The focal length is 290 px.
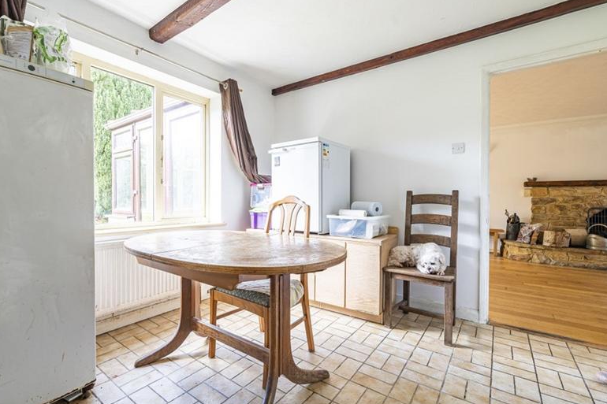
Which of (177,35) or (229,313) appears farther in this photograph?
(177,35)

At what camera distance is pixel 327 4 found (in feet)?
7.20

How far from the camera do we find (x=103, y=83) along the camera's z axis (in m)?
2.39

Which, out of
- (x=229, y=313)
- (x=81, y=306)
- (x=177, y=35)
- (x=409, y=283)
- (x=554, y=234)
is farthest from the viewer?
(x=554, y=234)

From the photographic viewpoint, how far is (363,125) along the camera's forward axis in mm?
3223

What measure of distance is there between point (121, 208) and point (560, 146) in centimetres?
767

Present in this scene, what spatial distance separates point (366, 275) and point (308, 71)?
2.35 meters

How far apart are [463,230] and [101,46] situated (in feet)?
11.1

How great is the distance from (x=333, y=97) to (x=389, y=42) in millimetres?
831

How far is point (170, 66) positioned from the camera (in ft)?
8.62

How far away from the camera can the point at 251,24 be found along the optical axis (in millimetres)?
2420

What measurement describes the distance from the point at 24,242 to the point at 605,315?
14.3ft

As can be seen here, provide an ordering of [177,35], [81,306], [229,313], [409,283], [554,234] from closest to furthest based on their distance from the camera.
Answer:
[81,306]
[229,313]
[177,35]
[409,283]
[554,234]

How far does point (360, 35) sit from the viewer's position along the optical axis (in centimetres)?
263

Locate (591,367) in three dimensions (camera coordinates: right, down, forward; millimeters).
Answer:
(1804, 1046, 1979)

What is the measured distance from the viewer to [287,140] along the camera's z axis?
12.3 ft

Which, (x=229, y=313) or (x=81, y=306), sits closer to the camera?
(x=81, y=306)

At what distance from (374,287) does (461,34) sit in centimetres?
234

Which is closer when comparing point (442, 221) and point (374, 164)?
point (442, 221)

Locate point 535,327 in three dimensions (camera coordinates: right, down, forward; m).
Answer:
(1.89, 1.03, 2.54)

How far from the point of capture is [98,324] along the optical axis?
2.11 metres

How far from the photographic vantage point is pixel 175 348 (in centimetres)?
185

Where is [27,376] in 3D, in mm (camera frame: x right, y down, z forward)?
(-1273, 805, 1225)
